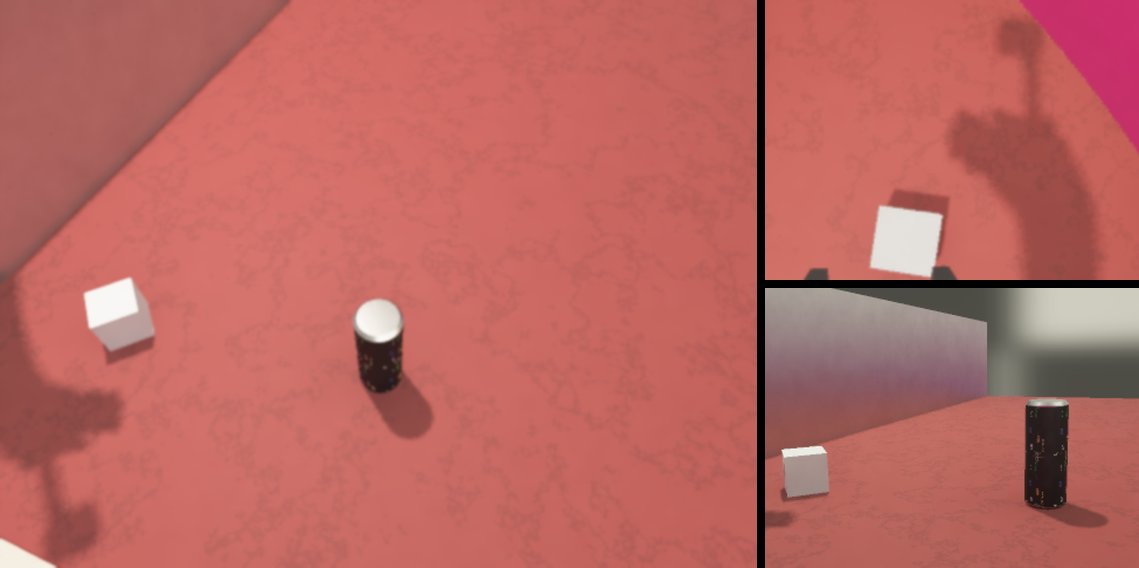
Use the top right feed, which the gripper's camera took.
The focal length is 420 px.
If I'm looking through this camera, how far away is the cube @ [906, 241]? 37.0 centimeters.
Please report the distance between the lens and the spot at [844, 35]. 46.0 centimeters.
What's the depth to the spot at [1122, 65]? 70.5 centimeters.
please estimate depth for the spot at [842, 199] 42.9 centimeters.
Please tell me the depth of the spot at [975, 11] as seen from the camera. 47.2 centimeters.
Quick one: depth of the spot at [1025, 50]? 46.7 centimeters.
